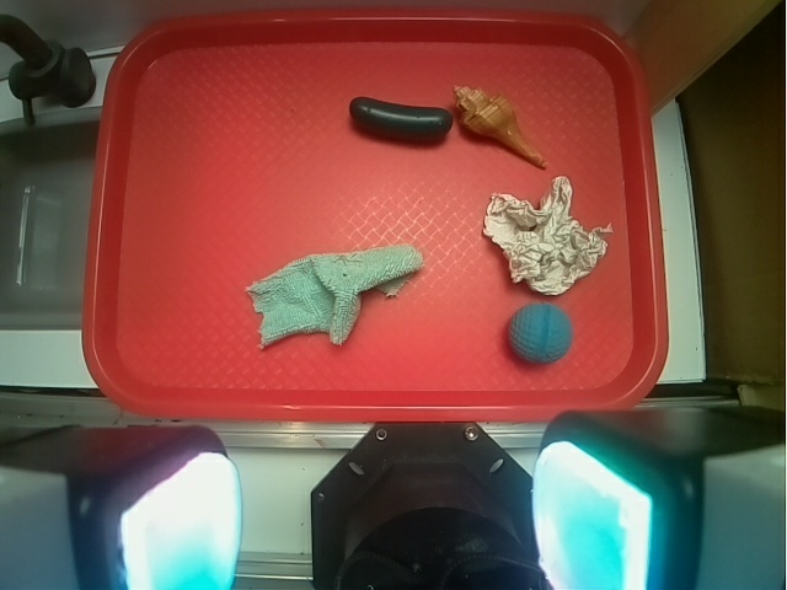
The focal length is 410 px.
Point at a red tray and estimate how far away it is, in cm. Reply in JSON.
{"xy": [186, 393], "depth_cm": 27.5}
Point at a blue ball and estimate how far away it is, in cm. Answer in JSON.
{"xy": [540, 333], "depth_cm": 25.8}
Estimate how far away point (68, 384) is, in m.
0.29
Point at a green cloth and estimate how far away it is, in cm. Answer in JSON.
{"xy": [333, 294], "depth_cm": 27.2}
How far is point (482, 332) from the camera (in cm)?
27.8
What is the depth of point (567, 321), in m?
0.26
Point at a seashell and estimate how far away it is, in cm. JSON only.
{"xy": [494, 121], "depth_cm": 26.8}
